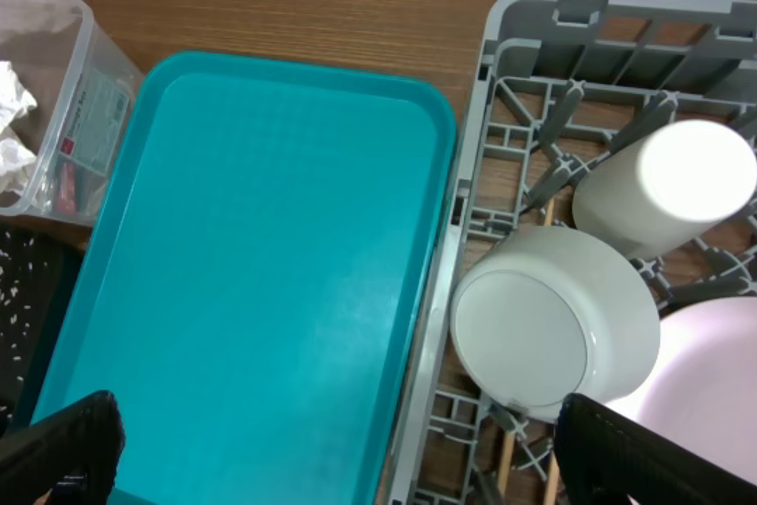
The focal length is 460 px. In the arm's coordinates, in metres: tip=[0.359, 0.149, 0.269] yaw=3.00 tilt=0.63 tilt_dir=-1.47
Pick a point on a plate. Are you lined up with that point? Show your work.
Plate: at (733, 407)
Going straight down, the gripper lands at: (396, 356)
Offset right in the image ~ 0.197 m
Offset up in the image ~ -0.023 m
Image right, in the arm's axes = (cos(yaw), sin(yaw)) = (cos(3.00), sin(3.00)) = (-0.990, 0.141)
Image up, in the arm's axes = (-sin(yaw), cos(yaw)) = (-0.141, -0.990)
Move = offset right * image right + offset up * image up = 0.197 * (-0.990, 0.141) + (-0.023) * (-0.141, -0.990) = (-0.192, 0.051) m
Target = tip + move = (0.359, 0.149) + (-0.192, 0.051) = (0.167, 0.200) m
Length of the move = sqrt((-0.192)**2 + 0.051**2) = 0.199 m
Lined up (within 0.02 m)? 0.199 >= 0.02, so no
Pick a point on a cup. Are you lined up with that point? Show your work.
Cup: at (663, 183)
Going straight down, the gripper lands at: (396, 356)
Offset right in the image ~ 0.149 m
Offset up in the image ~ 0.097 m
Image right, in the arm's axes = (cos(yaw), sin(yaw)) = (cos(3.00), sin(3.00)) = (-0.990, 0.141)
Image up, in the arm's axes = (-sin(yaw), cos(yaw)) = (-0.141, -0.990)
Move = offset right * image right + offset up * image up = 0.149 * (-0.990, 0.141) + 0.097 * (-0.141, -0.990) = (-0.161, -0.075) m
Target = tip + move = (0.359, 0.149) + (-0.161, -0.075) = (0.198, 0.074) m
Length of the move = sqrt((-0.161)**2 + (-0.075)**2) = 0.178 m
Lined up (within 0.02 m)? 0.178 >= 0.02, so no
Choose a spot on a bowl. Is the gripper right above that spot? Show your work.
Bowl: at (558, 323)
Going straight down, the gripper lands at: (396, 356)
Offset right in the image ~ 0.091 m
Offset up in the image ~ 0.023 m
Image right, in the arm's axes = (cos(yaw), sin(yaw)) = (cos(3.00), sin(3.00)) = (-0.990, 0.141)
Image up, in the arm's axes = (-sin(yaw), cos(yaw)) = (-0.141, -0.990)
Move = offset right * image right + offset up * image up = 0.091 * (-0.990, 0.141) + 0.023 * (-0.141, -0.990) = (-0.093, -0.010) m
Target = tip + move = (0.359, 0.149) + (-0.093, -0.010) = (0.266, 0.139) m
Length of the move = sqrt((-0.093)**2 + (-0.010)**2) = 0.094 m
Lined up (within 0.02 m)? 0.094 >= 0.02, so no
